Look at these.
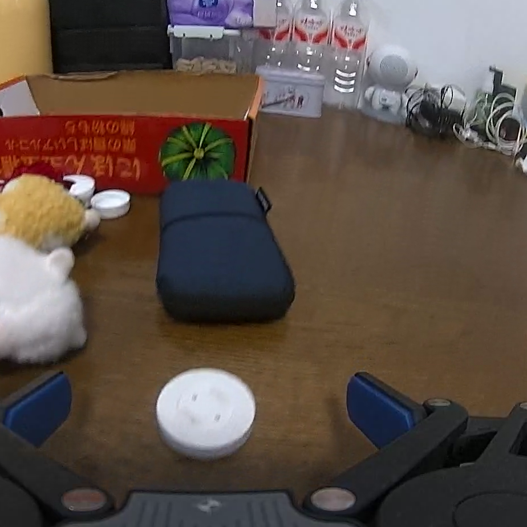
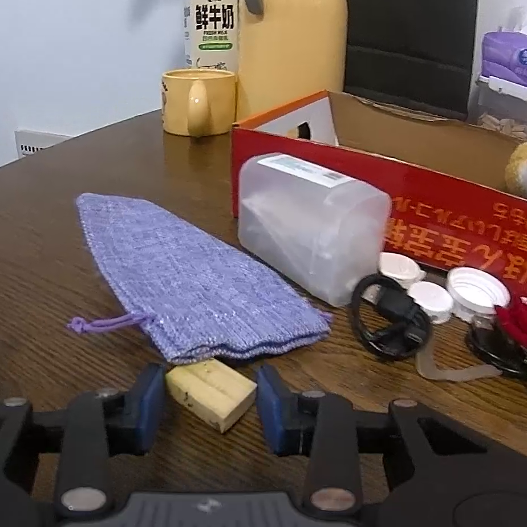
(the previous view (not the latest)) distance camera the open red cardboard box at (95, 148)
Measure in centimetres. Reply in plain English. The image puts the open red cardboard box at (95, 148) at a depth of 32.0cm.
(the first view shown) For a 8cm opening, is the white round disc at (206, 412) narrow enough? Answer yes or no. yes
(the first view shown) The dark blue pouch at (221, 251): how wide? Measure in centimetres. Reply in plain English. The real-world width of the dark blue pouch at (221, 251) is close to 6.9cm.
